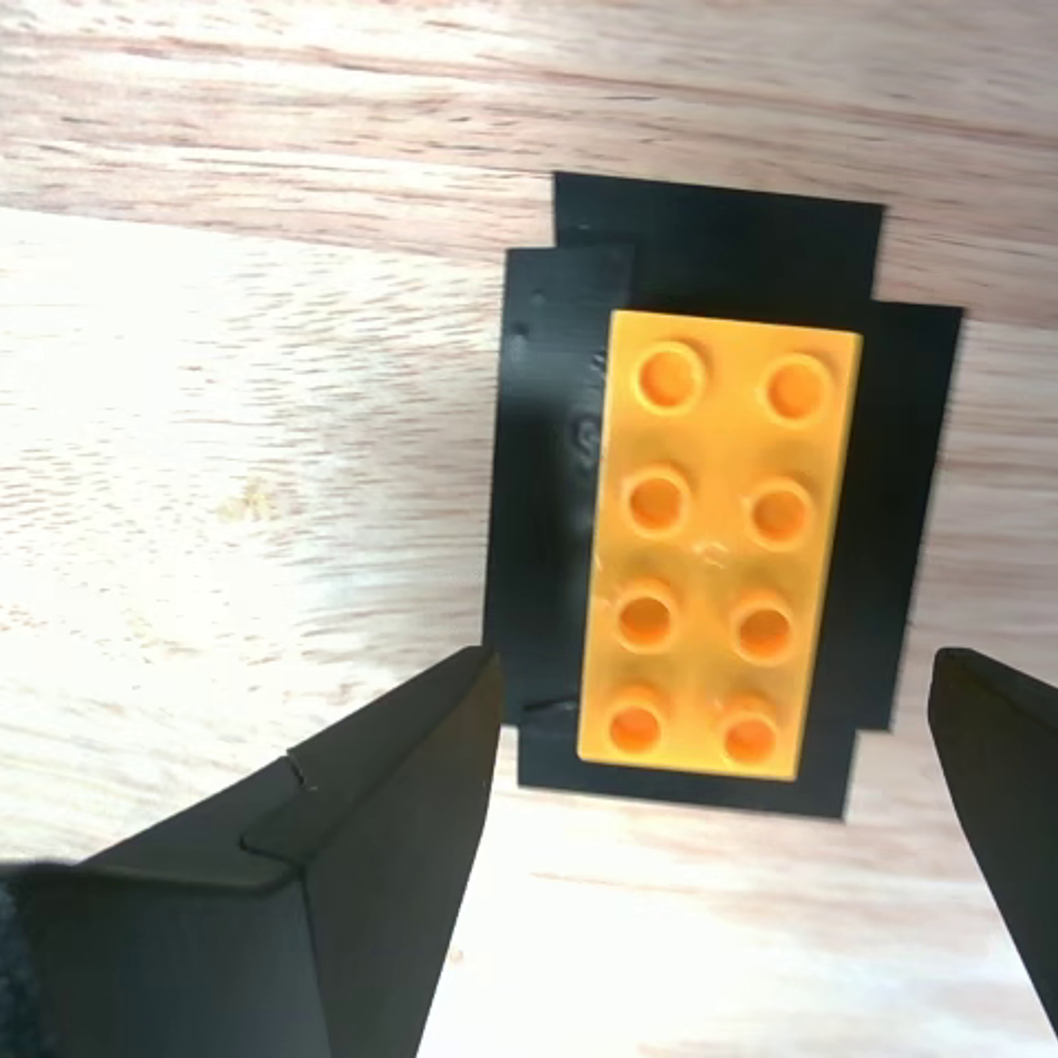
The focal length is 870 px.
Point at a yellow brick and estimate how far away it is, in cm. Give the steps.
Location: (726, 408)
Edge pixels: (696, 769), (737, 322)
Size in the image = √((737 - 696)² + (769 - 322)²) = 449 px
Actual size ≈ 6.5 cm
Depth = focal length × actual size / size in the image = 870 × 6.5 / 449 = 12.6 cm
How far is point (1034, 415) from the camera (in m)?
0.139
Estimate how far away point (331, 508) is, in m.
0.147
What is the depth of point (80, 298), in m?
0.139
